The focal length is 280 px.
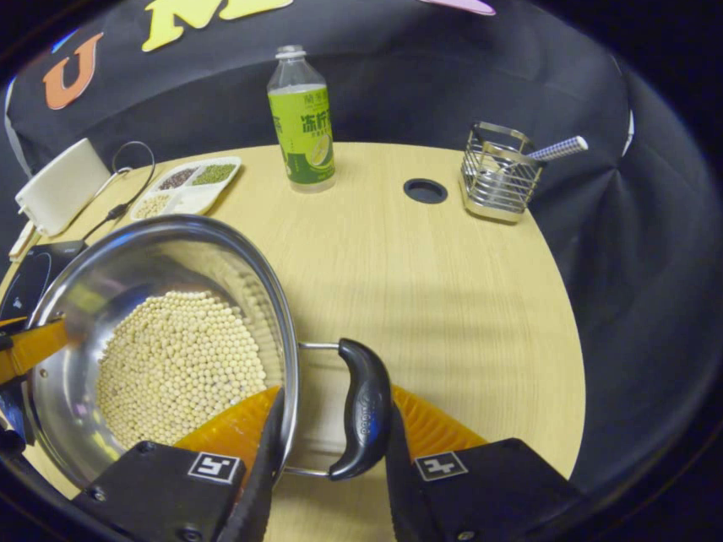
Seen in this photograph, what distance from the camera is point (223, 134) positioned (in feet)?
1.543

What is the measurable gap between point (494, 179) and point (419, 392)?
25.2 centimetres

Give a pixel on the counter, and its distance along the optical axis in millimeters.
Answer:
(443, 279), 248 millimeters

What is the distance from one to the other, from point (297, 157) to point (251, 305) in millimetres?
207

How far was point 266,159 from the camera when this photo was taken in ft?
1.296

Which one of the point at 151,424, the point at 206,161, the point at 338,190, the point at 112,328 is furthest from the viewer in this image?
the point at 206,161

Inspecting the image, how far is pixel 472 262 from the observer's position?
0.860 ft

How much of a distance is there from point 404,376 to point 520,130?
0.610 m

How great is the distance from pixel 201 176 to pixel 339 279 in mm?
305

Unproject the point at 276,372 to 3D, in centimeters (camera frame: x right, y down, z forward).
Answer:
(-5.5, 7.6, 15.9)

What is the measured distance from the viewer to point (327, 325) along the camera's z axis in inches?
8.50

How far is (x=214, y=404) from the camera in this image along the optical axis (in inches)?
6.05

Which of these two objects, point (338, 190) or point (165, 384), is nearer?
point (165, 384)

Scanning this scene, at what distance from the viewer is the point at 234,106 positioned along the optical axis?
1.376 feet

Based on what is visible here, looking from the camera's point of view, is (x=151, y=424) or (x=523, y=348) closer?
(x=151, y=424)

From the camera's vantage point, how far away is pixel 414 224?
29.4 centimetres

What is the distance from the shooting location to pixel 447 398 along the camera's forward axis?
0.177 m

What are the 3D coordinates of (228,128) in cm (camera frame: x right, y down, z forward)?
(-27.5, -36.2, 46.0)
